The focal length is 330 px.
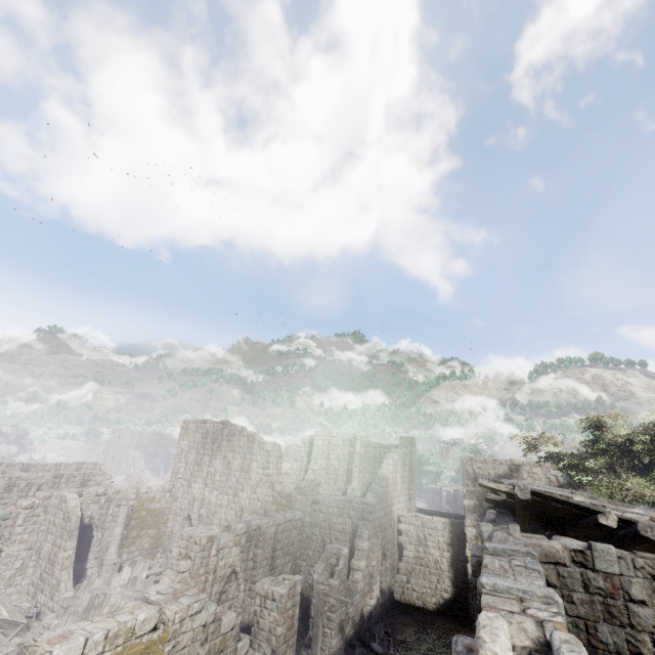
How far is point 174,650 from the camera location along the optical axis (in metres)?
8.59

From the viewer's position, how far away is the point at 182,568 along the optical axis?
1478 centimetres

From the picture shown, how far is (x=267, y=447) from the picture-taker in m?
27.3

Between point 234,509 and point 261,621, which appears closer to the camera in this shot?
point 261,621

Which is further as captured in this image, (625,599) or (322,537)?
(322,537)

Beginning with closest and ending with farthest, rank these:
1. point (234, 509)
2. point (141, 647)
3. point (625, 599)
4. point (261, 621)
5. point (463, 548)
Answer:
1. point (625, 599)
2. point (141, 647)
3. point (261, 621)
4. point (463, 548)
5. point (234, 509)

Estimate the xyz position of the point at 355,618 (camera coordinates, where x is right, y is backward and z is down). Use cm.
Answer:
(157, -1825, 1623)

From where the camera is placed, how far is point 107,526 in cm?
2509

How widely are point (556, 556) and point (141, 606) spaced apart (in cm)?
1013

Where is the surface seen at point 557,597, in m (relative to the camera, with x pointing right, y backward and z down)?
(2.52, -3.59, 2.96)

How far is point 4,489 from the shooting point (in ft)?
75.7

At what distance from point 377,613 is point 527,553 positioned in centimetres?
1999

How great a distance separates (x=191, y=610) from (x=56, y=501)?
1997 centimetres

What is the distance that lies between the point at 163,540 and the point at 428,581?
2236 cm

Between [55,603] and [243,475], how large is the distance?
41.6ft

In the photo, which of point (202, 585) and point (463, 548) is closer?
point (202, 585)

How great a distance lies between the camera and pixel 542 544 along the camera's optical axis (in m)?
6.82

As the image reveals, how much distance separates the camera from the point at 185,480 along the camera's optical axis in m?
30.5

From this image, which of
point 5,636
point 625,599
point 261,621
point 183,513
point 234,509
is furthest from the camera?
point 183,513

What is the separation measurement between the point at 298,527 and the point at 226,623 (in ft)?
42.7

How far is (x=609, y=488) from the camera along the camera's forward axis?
1345 centimetres

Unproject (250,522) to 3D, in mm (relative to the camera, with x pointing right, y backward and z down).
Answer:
(-4494, -19047, 11339)

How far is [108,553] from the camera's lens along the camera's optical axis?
80.9 ft
